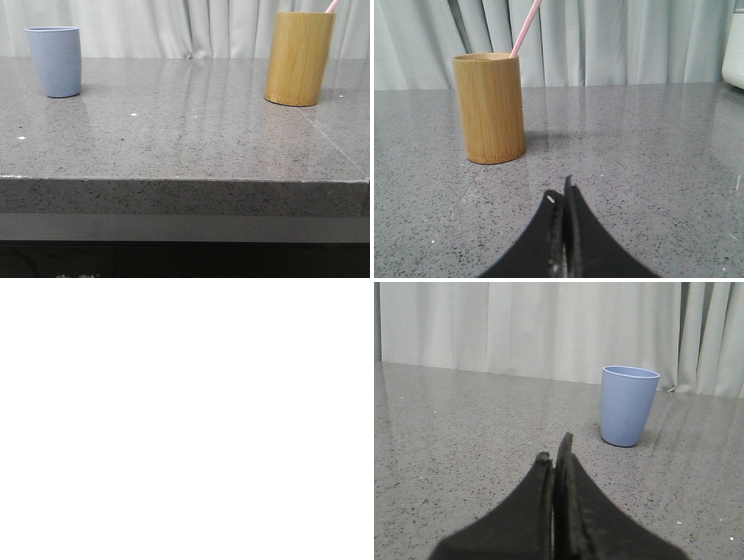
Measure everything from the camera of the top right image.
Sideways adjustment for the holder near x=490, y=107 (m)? 0.084 m left
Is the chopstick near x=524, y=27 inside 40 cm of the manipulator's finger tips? Yes
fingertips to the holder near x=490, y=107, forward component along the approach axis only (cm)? ~22.9 cm
